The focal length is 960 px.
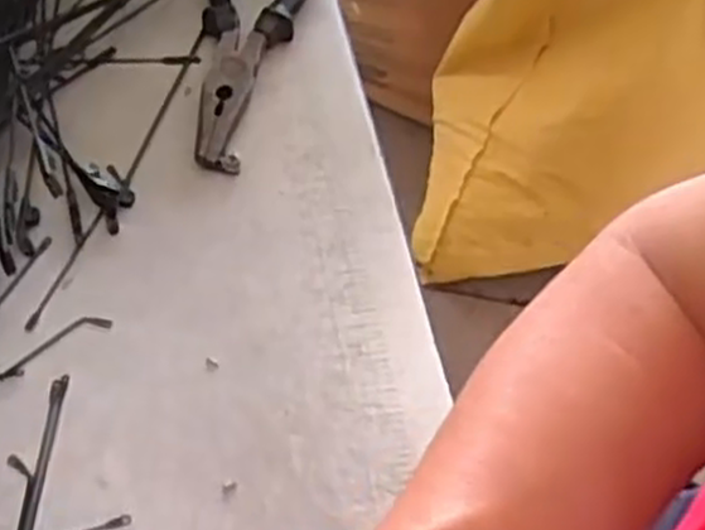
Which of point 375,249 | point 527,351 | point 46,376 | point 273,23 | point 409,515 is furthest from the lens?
point 273,23

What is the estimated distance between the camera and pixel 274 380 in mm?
364

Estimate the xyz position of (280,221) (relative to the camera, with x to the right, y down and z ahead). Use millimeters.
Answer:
(-31, -19, 404)

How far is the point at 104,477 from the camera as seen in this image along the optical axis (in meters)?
0.334

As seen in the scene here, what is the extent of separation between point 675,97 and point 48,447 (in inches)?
34.49

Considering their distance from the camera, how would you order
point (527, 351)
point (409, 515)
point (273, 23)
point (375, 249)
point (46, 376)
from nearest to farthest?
point (409, 515)
point (527, 351)
point (46, 376)
point (375, 249)
point (273, 23)

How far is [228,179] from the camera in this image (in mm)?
415

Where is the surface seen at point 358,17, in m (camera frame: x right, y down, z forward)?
(0.009, -0.334, 1.266)

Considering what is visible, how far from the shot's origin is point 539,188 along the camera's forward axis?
3.838 ft

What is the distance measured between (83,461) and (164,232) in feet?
0.338

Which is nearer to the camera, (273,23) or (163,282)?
(163,282)

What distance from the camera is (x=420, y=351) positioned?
0.377 metres

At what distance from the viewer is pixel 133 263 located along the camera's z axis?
1.272 feet

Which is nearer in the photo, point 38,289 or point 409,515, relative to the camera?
point 409,515

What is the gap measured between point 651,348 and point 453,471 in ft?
0.244

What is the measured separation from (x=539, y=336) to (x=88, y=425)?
16.1 cm

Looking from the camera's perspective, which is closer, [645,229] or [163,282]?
[645,229]

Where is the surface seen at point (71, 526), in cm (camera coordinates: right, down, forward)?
(-9.4, 8.6, 32.2)

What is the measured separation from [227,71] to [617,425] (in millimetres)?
237

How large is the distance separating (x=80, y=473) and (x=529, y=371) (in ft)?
0.512

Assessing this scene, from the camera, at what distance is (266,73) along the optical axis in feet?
1.494

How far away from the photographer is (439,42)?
131.5cm

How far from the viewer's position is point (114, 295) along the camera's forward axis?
37.8cm
